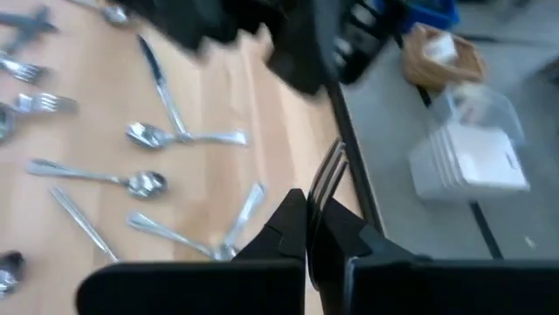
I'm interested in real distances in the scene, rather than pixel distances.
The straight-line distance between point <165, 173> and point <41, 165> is 15.6 centimeters.
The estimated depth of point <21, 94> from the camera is 40.8 centimeters.
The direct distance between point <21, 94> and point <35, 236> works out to 21.3 centimeters.
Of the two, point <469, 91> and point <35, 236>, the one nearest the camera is point <35, 236>.
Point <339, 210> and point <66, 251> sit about 39.0 centimeters from each other.
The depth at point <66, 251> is 34.3 centimeters.
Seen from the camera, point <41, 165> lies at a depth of 37.5 centimeters.
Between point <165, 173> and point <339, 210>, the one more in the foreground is point <339, 210>.
